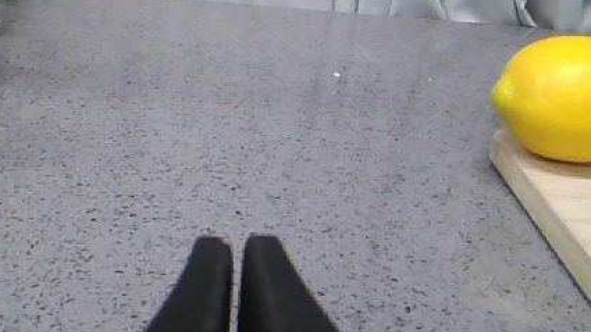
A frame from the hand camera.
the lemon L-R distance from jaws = right 17 centimetres
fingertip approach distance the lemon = 21 centimetres
